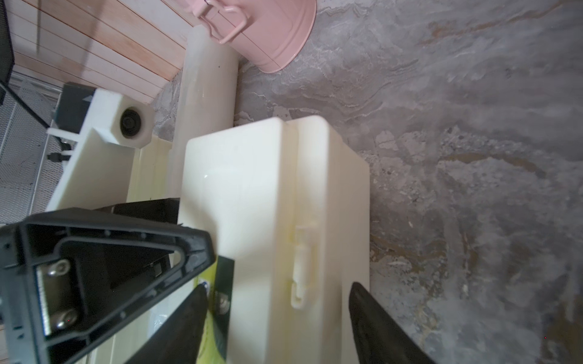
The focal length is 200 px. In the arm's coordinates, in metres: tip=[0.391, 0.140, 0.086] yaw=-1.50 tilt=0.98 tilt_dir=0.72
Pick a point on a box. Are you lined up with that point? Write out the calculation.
Box: pixel (252, 188)
Spot straight below the gripper: (281, 295)
Offset right in the image ≈ 0.000 m
Offset up in the image ≈ 0.044 m
Image right, in the arm's axes = (cos(yaw), sin(yaw)) = (cos(-1.50), sin(-1.50)) = (0.071, -0.997)
Image up, in the arm's axes = (-sin(yaw), cos(yaw)) = (0.997, 0.071)
Move = offset right * image right + offset up * image up = 0.000 * (0.071, -0.997) + 0.044 * (0.997, 0.071) = (0.044, 0.003) m
Goal = tip + move = (0.391, 0.140) + (0.044, 0.003) = (0.435, 0.143) m
Distance to move = sqrt(0.044^2 + 0.003^2) = 0.044 m
Lined up (within 0.02 m)? 0.044 >= 0.02, so no
